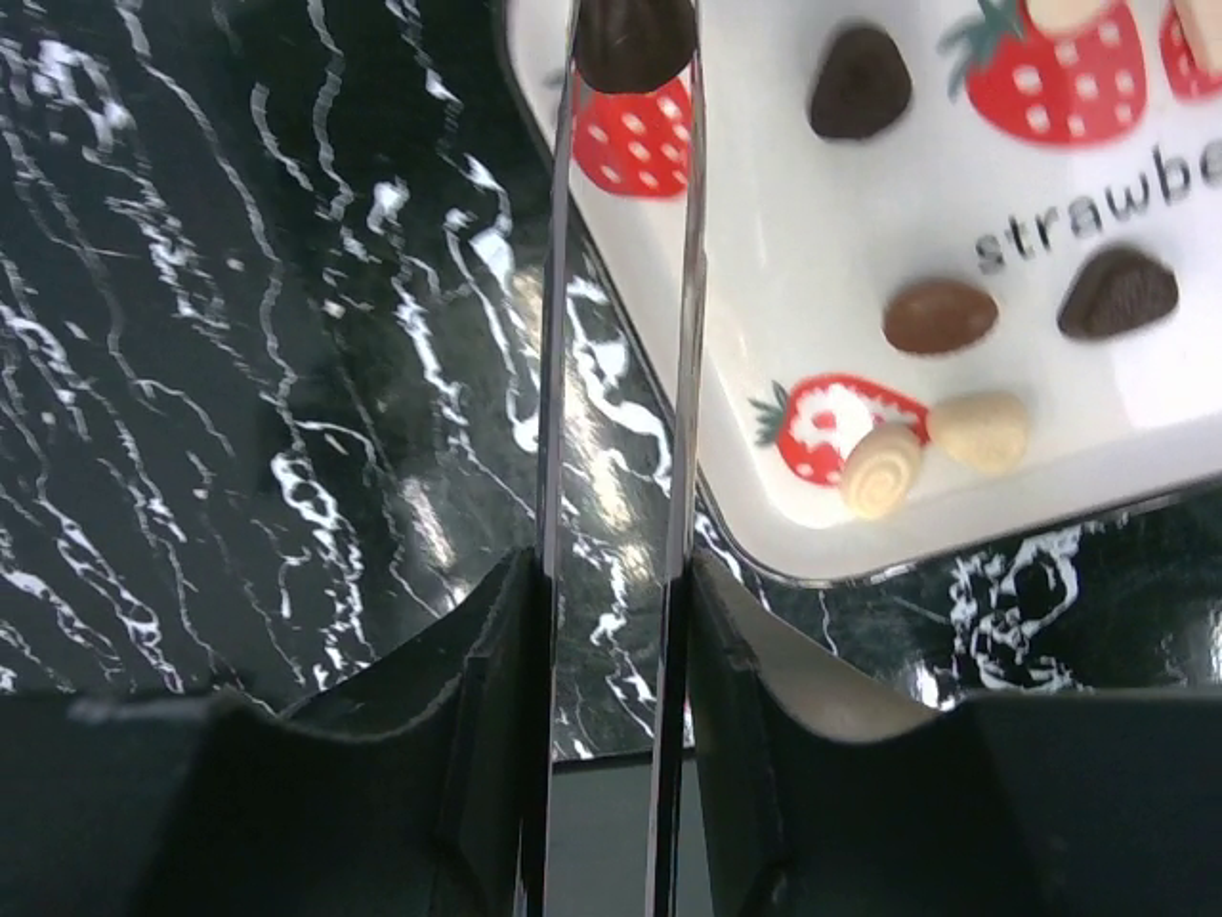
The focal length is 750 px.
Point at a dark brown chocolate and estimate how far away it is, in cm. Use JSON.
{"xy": [634, 46], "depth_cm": 18.6}
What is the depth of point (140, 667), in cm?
44.9
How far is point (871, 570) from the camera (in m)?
0.300
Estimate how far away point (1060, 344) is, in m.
0.260
